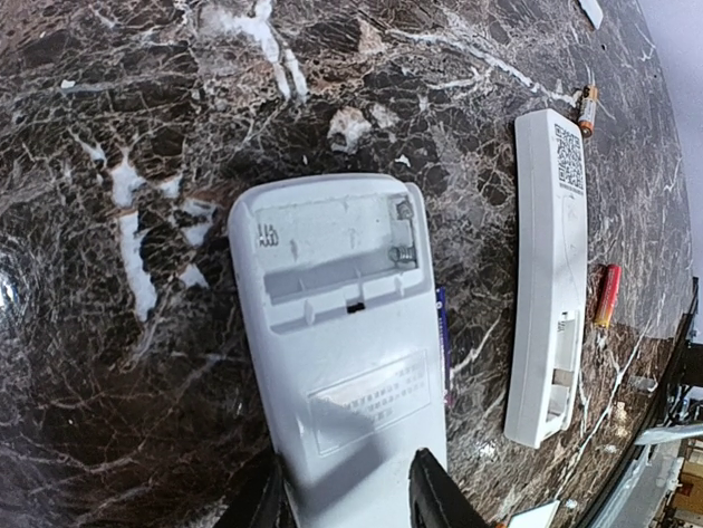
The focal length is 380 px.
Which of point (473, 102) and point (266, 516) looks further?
point (473, 102)

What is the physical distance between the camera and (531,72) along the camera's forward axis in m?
0.170

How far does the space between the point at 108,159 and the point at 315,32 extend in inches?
2.86

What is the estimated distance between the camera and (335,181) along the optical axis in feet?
0.310

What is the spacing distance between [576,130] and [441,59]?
0.075m

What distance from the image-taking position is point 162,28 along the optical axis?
0.267 ft

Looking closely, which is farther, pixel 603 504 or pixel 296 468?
pixel 603 504

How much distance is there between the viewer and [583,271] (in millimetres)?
154

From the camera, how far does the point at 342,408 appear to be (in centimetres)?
9.2

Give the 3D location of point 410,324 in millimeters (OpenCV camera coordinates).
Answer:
(16, 17, 104)

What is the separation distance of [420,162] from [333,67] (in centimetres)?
4.4

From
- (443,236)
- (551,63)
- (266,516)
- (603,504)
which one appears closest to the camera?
(266,516)

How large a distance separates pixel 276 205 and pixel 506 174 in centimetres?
11.1

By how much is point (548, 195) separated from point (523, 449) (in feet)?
0.427

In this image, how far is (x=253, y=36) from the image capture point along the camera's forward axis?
9.5 cm

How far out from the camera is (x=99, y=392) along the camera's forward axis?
0.253 ft

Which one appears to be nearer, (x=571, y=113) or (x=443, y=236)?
(x=443, y=236)

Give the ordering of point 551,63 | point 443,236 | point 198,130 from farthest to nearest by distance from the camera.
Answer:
point 551,63 → point 443,236 → point 198,130

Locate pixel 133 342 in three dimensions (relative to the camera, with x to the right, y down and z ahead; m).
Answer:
(-0.053, 0.019, 0.082)

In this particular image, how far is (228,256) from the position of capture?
9.5 cm

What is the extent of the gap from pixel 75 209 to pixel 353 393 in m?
0.083

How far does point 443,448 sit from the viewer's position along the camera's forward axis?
0.114 metres

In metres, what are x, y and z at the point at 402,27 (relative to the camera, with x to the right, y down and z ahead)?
(0.019, -0.088, 0.124)
